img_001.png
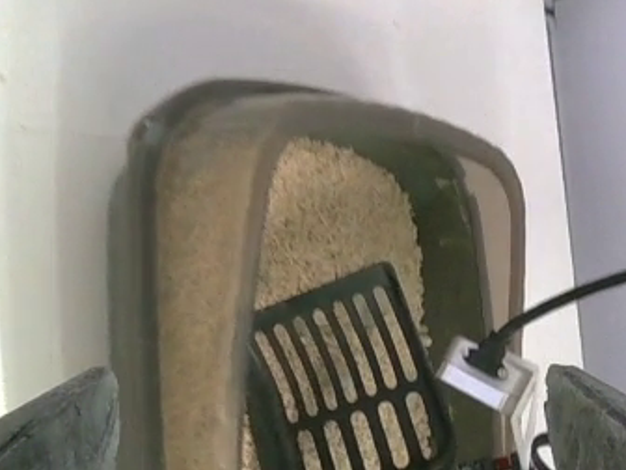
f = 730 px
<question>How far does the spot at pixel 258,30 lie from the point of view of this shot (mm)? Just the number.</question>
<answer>455</answer>
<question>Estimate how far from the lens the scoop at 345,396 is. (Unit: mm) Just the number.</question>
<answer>366</answer>
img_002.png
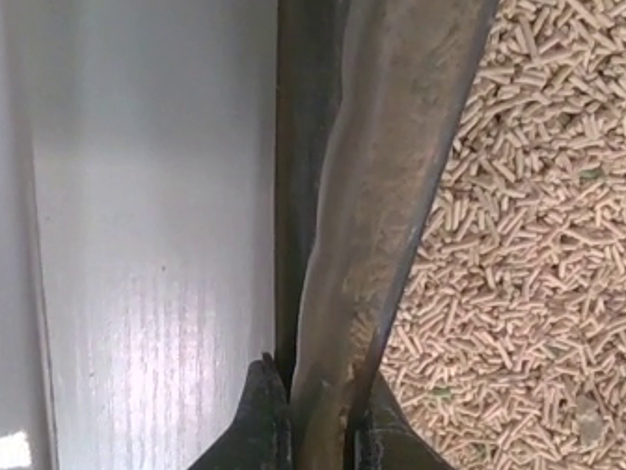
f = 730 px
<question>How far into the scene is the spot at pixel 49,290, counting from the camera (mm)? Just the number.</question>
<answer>171</answer>
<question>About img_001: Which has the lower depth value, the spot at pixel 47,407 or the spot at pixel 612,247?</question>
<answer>spot at pixel 47,407</answer>
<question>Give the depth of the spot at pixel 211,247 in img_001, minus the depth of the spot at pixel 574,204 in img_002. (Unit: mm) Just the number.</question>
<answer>142</answer>
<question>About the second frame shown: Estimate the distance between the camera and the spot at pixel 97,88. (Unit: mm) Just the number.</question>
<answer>157</answer>
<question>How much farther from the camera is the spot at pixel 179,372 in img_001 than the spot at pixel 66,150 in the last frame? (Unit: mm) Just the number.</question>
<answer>145</answer>
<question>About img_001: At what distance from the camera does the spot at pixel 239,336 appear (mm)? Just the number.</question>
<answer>295</answer>
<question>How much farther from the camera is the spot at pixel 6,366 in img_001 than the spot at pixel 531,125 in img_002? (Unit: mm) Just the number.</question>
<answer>162</answer>
